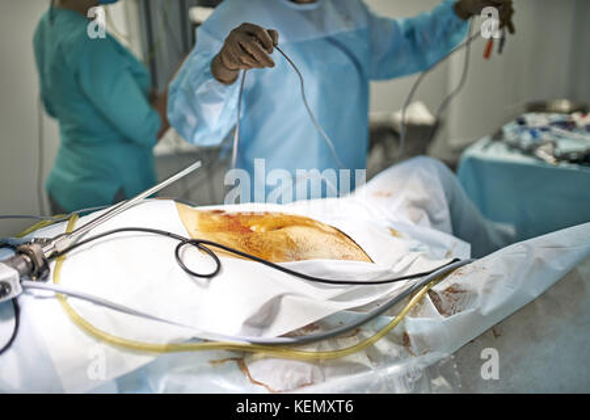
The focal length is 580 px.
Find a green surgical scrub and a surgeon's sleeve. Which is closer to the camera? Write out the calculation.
Green surgical scrub: pixel (93, 113), depth ≈ 147.4 cm
Surgeon's sleeve: pixel (202, 96), depth ≈ 131.1 cm
Compare the depths: 131.1 < 147.4
Closer to the camera: surgeon's sleeve
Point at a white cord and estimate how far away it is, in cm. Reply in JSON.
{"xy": [304, 103], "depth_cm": 150.1}
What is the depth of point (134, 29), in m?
1.69
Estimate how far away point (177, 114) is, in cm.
139.6
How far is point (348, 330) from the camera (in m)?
1.04
